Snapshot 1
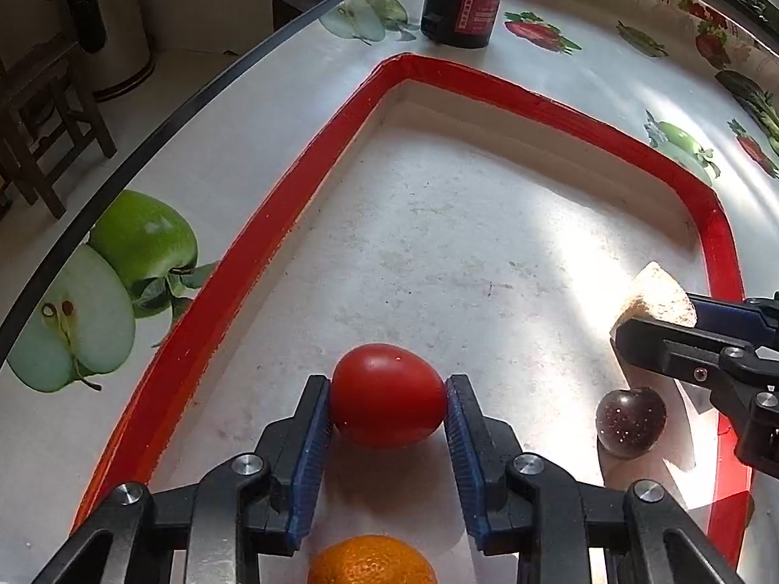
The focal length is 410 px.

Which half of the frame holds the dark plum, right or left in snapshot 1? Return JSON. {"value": "right"}
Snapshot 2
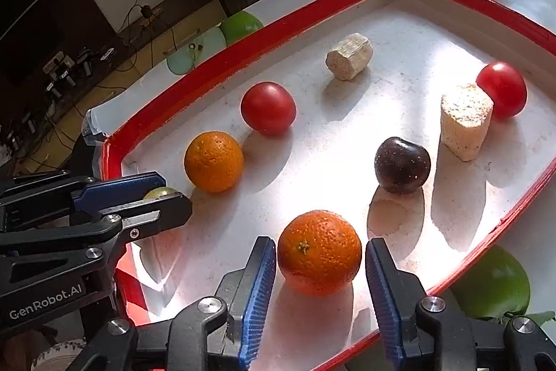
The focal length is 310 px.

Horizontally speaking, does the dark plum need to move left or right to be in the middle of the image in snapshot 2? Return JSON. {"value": "left"}
